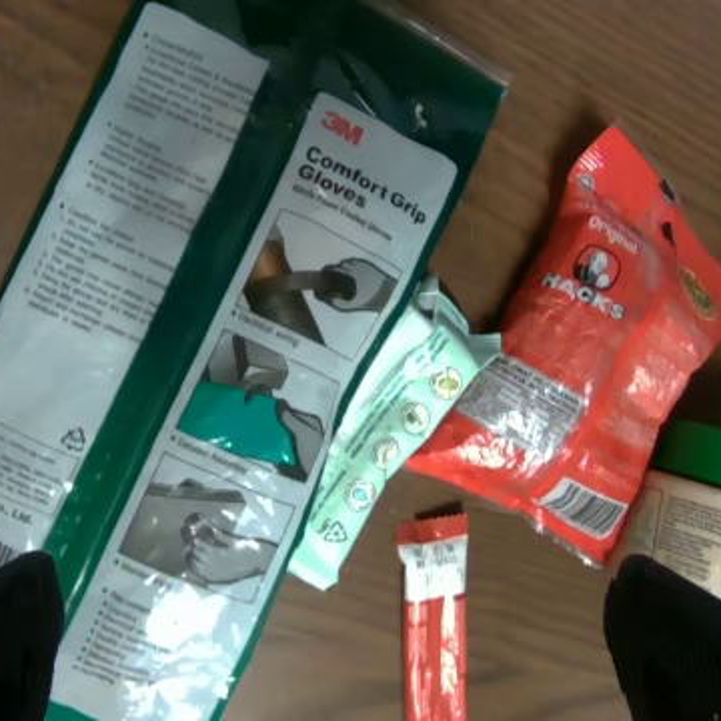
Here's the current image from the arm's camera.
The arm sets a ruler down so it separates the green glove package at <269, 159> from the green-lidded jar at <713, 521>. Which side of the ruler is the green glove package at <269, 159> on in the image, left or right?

left

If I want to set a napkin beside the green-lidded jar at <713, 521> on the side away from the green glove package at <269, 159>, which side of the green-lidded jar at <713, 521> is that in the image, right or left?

right

